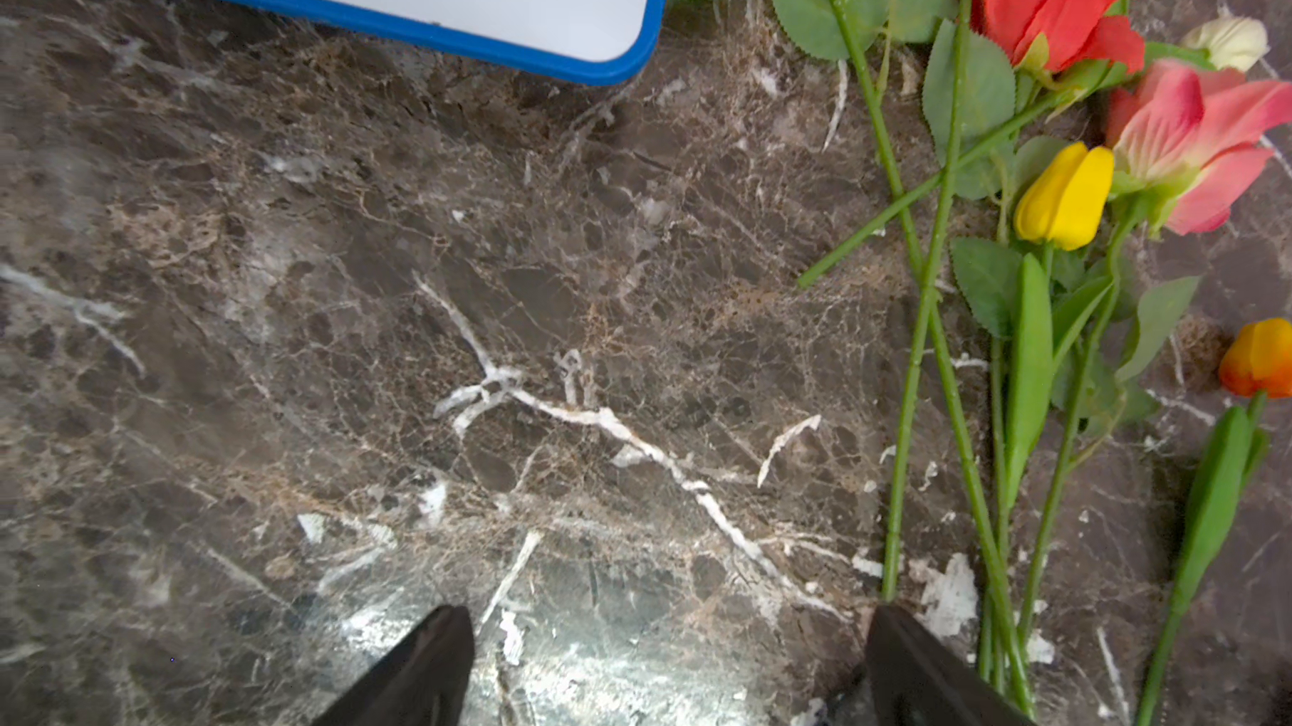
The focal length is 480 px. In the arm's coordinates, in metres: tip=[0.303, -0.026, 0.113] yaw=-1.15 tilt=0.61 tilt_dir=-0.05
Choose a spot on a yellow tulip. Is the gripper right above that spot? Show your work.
Yellow tulip: at (1066, 195)
Spot straight below the gripper: (593, 509)
Error right in the image ≈ 0.211 m
Error up in the image ≈ 0.129 m
Image right, in the arm's axes = (cos(yaw), sin(yaw)) = (cos(-1.15), sin(-1.15)) = (0.408, -0.913)
Image up, in the arm's axes = (-sin(yaw), cos(yaw)) = (0.913, 0.408)
Move = error right * image right + error up * image up = 0.211 * (0.408, -0.913) + 0.129 * (0.913, 0.408) = (0.204, -0.140) m
Target = tip + move = (0.303, -0.026) + (0.204, -0.140) = (0.507, -0.166) m
Distance to move = sqrt(0.204^2 + (-0.140)^2) = 0.247 m
Lined up (within 0.02 m)? 0.247 >= 0.02, so no
